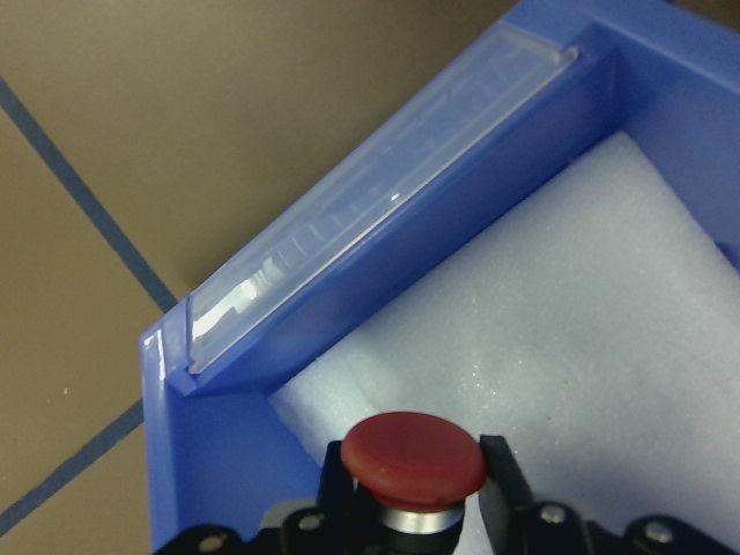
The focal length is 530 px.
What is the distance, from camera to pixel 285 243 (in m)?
0.202

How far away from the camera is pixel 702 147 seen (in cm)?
15.5

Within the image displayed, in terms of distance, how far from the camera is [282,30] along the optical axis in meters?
0.245

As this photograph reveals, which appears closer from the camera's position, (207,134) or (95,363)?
(207,134)

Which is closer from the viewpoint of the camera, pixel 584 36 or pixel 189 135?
pixel 584 36

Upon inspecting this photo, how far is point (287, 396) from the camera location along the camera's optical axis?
0.774 ft

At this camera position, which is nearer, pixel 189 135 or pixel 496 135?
pixel 496 135

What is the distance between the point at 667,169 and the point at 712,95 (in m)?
0.055

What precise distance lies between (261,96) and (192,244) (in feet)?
0.262

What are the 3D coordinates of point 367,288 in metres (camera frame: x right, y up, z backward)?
(-0.003, -0.005, -0.208)

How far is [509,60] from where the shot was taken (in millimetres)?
180

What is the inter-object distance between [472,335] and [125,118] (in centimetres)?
19.8

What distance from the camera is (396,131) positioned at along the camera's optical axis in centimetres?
19.7

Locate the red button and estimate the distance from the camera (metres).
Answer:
[414,458], 0.142 metres

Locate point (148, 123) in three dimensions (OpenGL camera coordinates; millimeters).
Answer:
(-111, 75, -262)

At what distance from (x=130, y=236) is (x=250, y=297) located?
4.38 inches

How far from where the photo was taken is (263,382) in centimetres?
22.4

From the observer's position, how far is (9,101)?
0.902 feet
